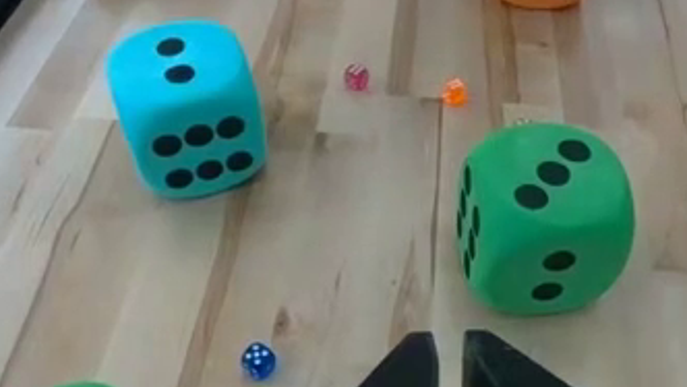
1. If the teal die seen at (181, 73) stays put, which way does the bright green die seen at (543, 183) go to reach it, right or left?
left
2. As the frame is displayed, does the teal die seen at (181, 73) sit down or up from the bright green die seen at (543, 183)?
up
